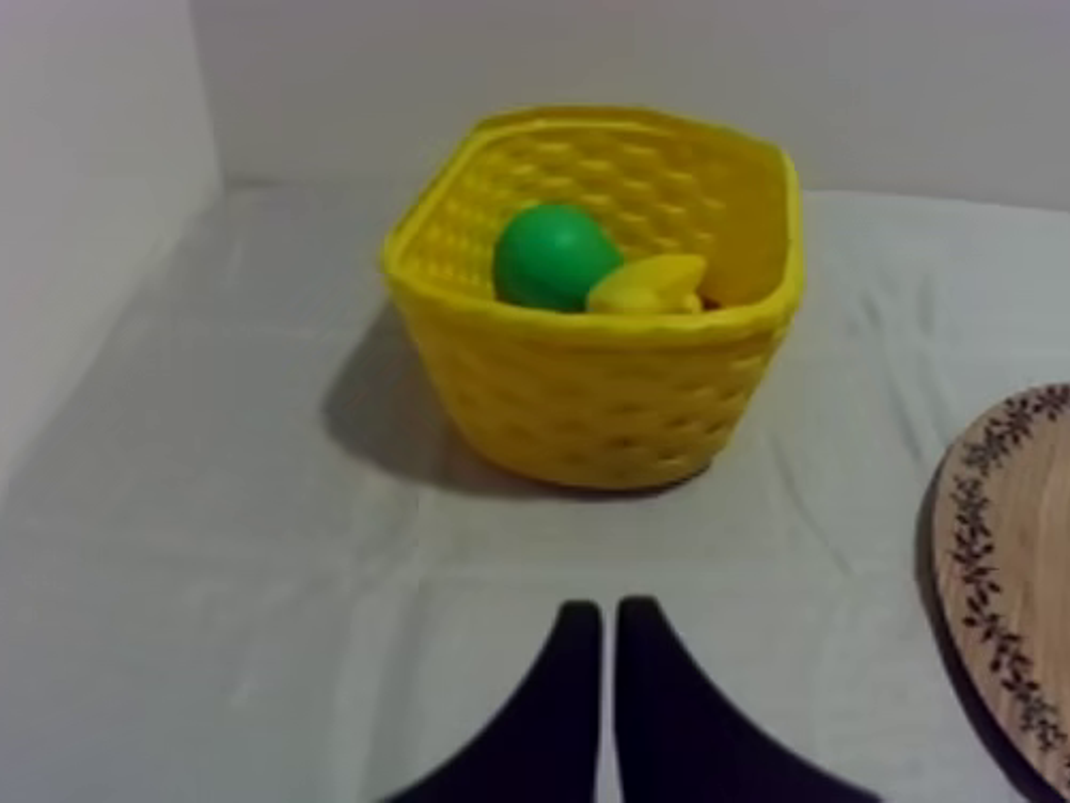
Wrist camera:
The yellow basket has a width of 17.1 cm.
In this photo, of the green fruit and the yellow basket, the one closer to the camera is the yellow basket.
